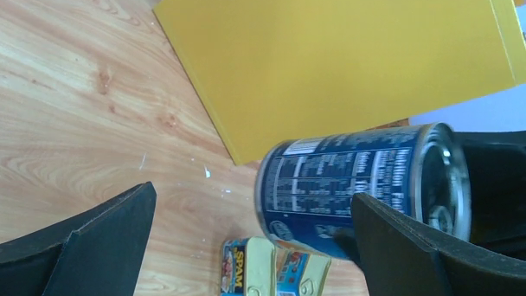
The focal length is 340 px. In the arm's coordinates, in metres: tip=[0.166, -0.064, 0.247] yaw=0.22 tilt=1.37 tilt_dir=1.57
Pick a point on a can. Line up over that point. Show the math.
Can: pixel (411, 166)
Spot straight below the gripper: (57, 243)
Error right in the picture: about 0.053 m
Error up in the picture: about 0.018 m
Picture right, in the arm's axes = (cos(yaw), sin(yaw)) = (cos(0.22), sin(0.22)) = (0.976, 0.218)
Picture up, in the arm's axes = (-sin(yaw), cos(yaw)) = (-0.218, 0.976)
Move = error right * picture right + error up * picture up = 0.053 * (0.976, 0.218) + 0.018 * (-0.218, 0.976) = (0.048, 0.029) m
Goal = tip + move = (0.166, -0.064) + (0.048, 0.029) = (0.214, -0.035) m
Distance to move = sqrt(0.048^2 + 0.029^2) = 0.056 m
Already lined up (within 0.02 m)? 0.056 >= 0.02, so no
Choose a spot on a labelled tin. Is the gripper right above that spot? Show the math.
Labelled tin: pixel (302, 273)
Spot straight below the gripper: (57, 243)
Error right in the picture: about 0.309 m
Error up in the picture: about -0.007 m
Picture right, in the arm's axes = (cos(yaw), sin(yaw)) = (cos(0.22), sin(0.22)) = (0.976, 0.218)
Picture up, in the arm's axes = (-sin(yaw), cos(yaw)) = (-0.218, 0.976)
Move = error right * picture right + error up * picture up = 0.309 * (0.976, 0.218) + (-0.007) * (-0.218, 0.976) = (0.303, 0.061) m
Goal = tip + move = (0.166, -0.064) + (0.303, 0.061) = (0.469, -0.003) m
Distance to move = sqrt(0.303^2 + 0.061^2) = 0.309 m
Lined up (within 0.02 m)? 0.309 >= 0.02, so no
